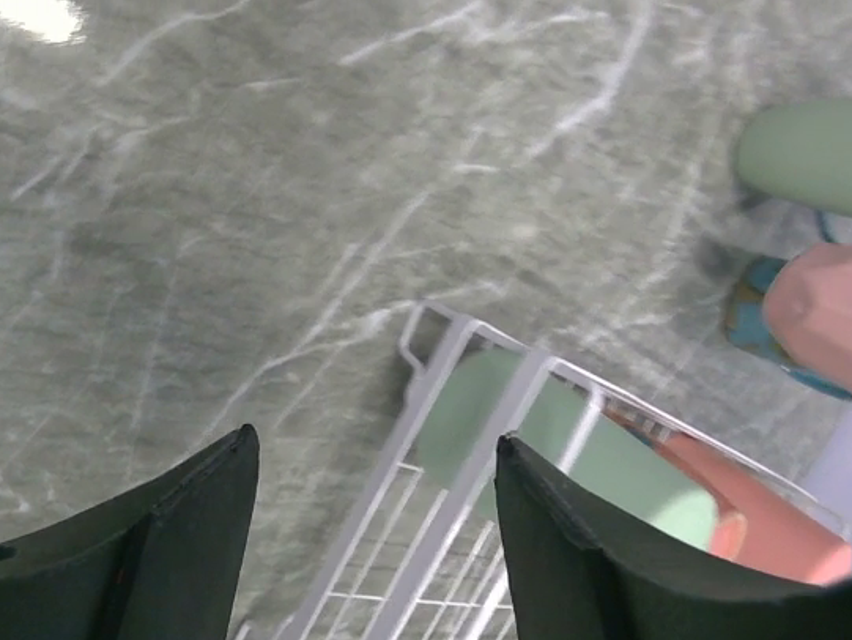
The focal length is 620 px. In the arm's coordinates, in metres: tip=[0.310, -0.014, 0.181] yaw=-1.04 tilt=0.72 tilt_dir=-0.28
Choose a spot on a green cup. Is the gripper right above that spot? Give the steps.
Green cup: pixel (832, 155)
Spot straight below the gripper: (189, 283)
Offset right in the image ≈ 0.390 m
Offset up in the image ≈ 0.050 m
Image right, in the arm's axes = (cos(yaw), sin(yaw)) = (cos(-1.04), sin(-1.04)) = (0.506, -0.862)
Image up, in the arm's axes = (-sin(yaw), cos(yaw)) = (0.862, 0.506)
Move = offset right × image right + offset up × image up = 0.390 × (0.506, -0.862) + 0.050 × (0.862, 0.506) = (0.240, -0.311) m
Target = tip + move = (0.310, -0.014) + (0.240, -0.311) = (0.550, -0.325) m
Length of the move = √(0.240² + (-0.311)²) = 0.393 m
Lined up (within 0.02 m)? 0.393 ≥ 0.02, so no
